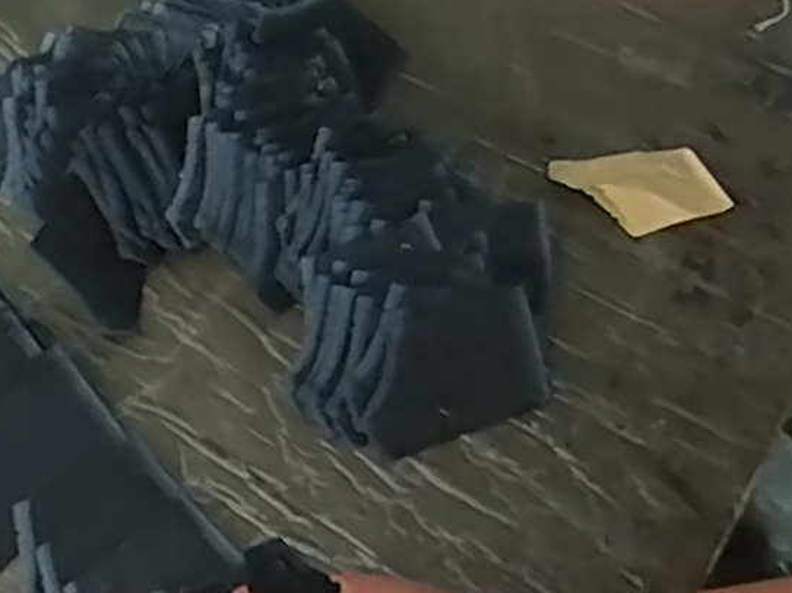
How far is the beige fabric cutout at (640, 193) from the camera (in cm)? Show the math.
Edge pixels: (547, 165), (733, 205)
Actual span ~ 12.2 cm
Span in pixels = sqrt((733 - 547)**2 + (205 - 165)**2) = 190 px
Focal length ~ 900 px
Distance from the camera = focal length * actual span / span in pixels = 900 * 12.2 / 190 = 57.8 cm
